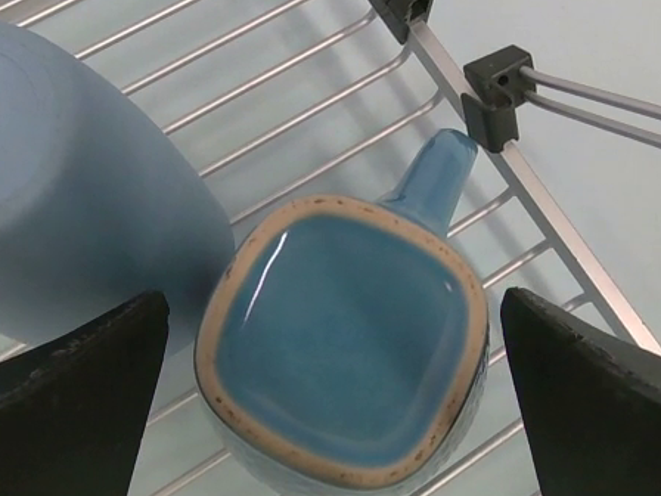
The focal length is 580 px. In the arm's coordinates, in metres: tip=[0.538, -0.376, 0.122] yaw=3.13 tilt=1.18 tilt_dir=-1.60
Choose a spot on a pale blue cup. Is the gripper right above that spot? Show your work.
Pale blue cup: pixel (28, 198)
Going straight down, the gripper lands at: (332, 304)
Offset right in the picture ≈ -0.059 m
Offset up in the picture ≈ 0.013 m
Picture right, in the arm's axes = (cos(yaw), sin(yaw)) = (cos(3.13), sin(3.13)) = (-1.000, 0.012)
Picture up, in the arm's axes = (-sin(yaw), cos(yaw)) = (-0.012, -1.000)
Move = offset right × picture right + offset up × picture up = -0.059 × (-1.000, 0.012) + 0.013 × (-0.012, -1.000) = (0.059, -0.014) m
Target = tip + move = (0.538, -0.376) + (0.059, -0.014) = (0.597, -0.390) m
Length of the move = √(0.059² + (-0.014)²) = 0.061 m
Lined up (within 0.02 m)? 0.061 ≥ 0.02, so no
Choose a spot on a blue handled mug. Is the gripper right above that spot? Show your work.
Blue handled mug: pixel (343, 346)
Going straight down, the gripper lands at: (332, 304)
Offset right in the picture ≈ 0.001 m
Offset up in the picture ≈ -0.015 m
Picture right, in the arm's axes = (cos(yaw), sin(yaw)) = (cos(3.13), sin(3.13)) = (-1.000, 0.012)
Picture up, in the arm's axes = (-sin(yaw), cos(yaw)) = (-0.012, -1.000)
Move = offset right × picture right + offset up × picture up = 0.001 × (-1.000, 0.012) + (-0.015) × (-0.012, -1.000) = (-0.001, 0.015) m
Target = tip + move = (0.538, -0.376) + (-0.001, 0.015) = (0.537, -0.361) m
Length of the move = √((-0.001)² + 0.015²) = 0.015 m
Lined up (within 0.02 m)? 0.015 < 0.02, so yes
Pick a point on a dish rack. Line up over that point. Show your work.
Dish rack: pixel (214, 3)
Going straight down, the gripper lands at: (332, 304)
Offset right in the picture ≈ -0.057 m
Offset up in the picture ≈ 0.169 m
Picture right, in the arm's axes = (cos(yaw), sin(yaw)) = (cos(3.13), sin(3.13)) = (-1.000, 0.012)
Picture up, in the arm's axes = (-sin(yaw), cos(yaw)) = (-0.012, -1.000)
Move = offset right × picture right + offset up × picture up = -0.057 × (-1.000, 0.012) + 0.169 × (-0.012, -1.000) = (0.055, -0.170) m
Target = tip + move = (0.538, -0.376) + (0.055, -0.170) = (0.593, -0.546) m
Length of the move = √(0.055² + (-0.170)²) = 0.179 m
Lined up before the move (within 0.02 m)? 0.179 ≥ 0.02, so no
